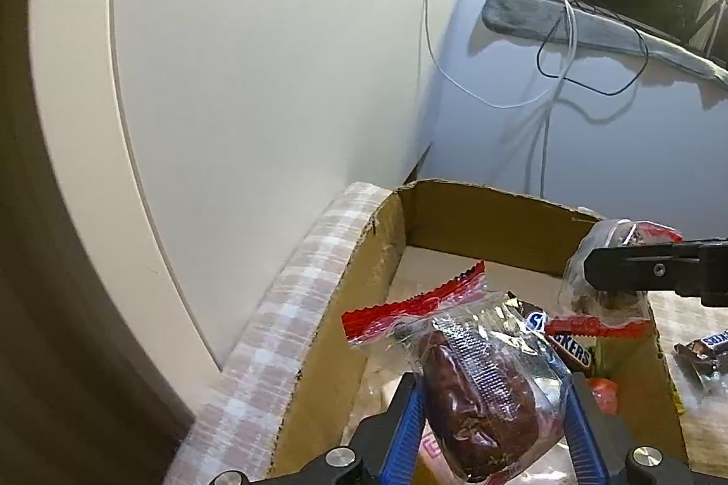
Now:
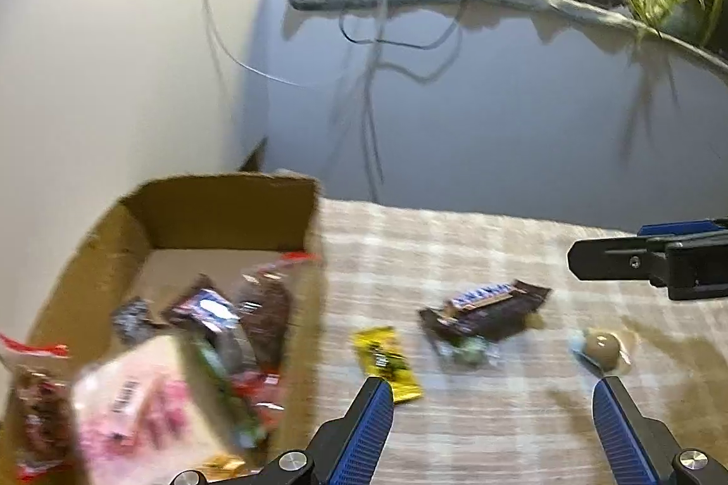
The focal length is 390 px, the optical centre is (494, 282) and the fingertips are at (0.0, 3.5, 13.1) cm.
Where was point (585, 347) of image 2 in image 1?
out of view
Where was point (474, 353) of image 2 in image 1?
[715, 383]
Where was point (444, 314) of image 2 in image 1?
[695, 350]
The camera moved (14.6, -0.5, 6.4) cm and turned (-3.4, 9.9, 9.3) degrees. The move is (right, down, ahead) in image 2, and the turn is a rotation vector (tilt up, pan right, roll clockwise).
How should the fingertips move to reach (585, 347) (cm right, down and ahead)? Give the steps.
Same point in image 1: out of view, so can't triangulate
Depth ≈ 25.3 cm
Right of the camera ≈ 6.0 cm
Down from the camera ≈ 4.4 cm
Offset = (right, down, depth) − fingertips = (6.0, 4.4, 25.3) − (0.0, 3.5, 13.1) = (6.0, 0.9, 12.2) cm
Between the fingers? no
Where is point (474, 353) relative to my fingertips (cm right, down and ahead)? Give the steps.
Same point in image 1: (715, 383)
Lens distortion: too large to triangulate
Depth ≈ 22.8 cm
Right of the camera ≈ -1.2 cm
Down from the camera ≈ 4.3 cm
Offset = (right, down, depth) − fingertips = (-1.2, 4.3, 22.8) − (0.0, 3.5, 13.1) = (-1.2, 0.8, 9.7) cm
Between the fingers? no
